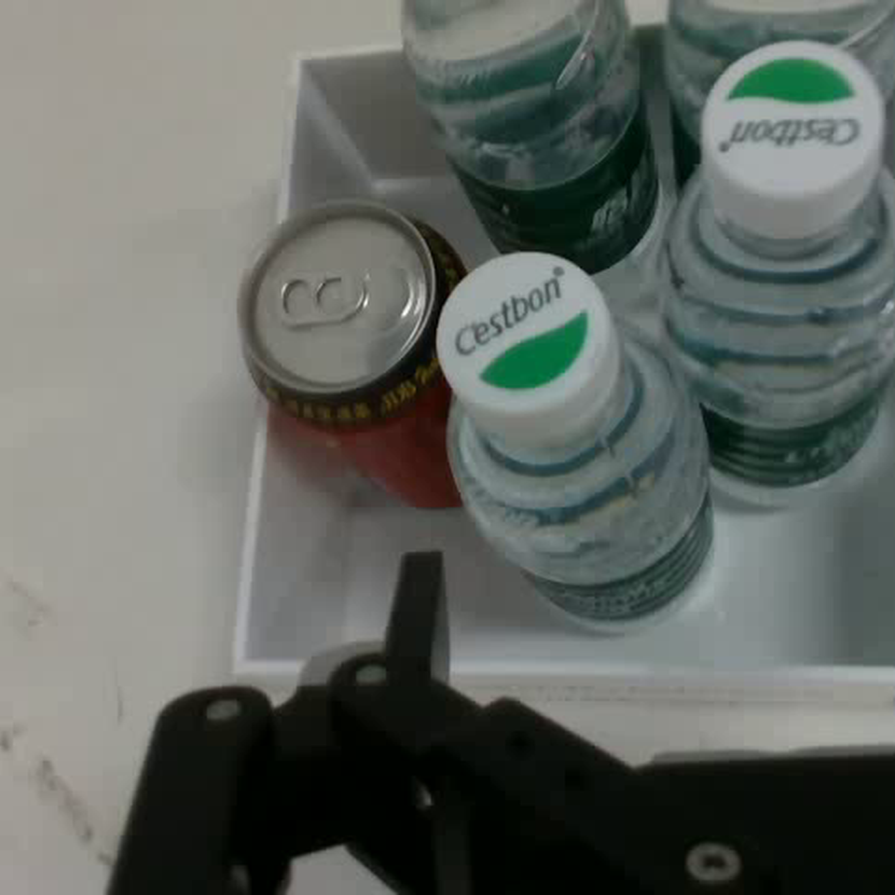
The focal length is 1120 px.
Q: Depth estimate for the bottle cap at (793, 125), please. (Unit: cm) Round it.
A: 20 cm
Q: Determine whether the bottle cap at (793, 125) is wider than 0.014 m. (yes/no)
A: Yes
